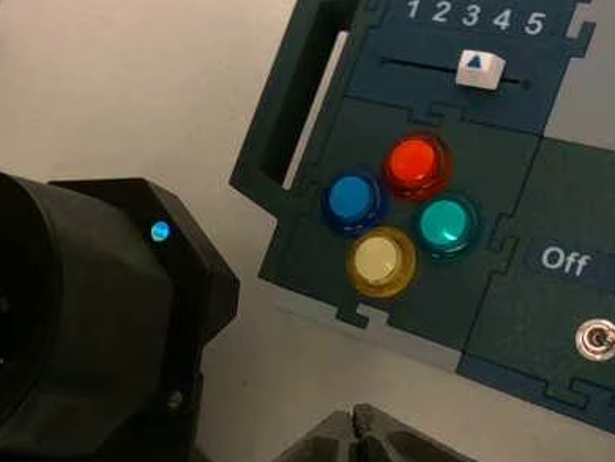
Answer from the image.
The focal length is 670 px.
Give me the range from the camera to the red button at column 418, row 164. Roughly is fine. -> 30 centimetres
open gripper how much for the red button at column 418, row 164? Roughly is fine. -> 3 centimetres
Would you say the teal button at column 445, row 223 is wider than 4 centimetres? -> no
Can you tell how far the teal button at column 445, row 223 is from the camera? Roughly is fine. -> 29 centimetres
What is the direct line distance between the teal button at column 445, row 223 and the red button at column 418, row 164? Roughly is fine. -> 3 centimetres
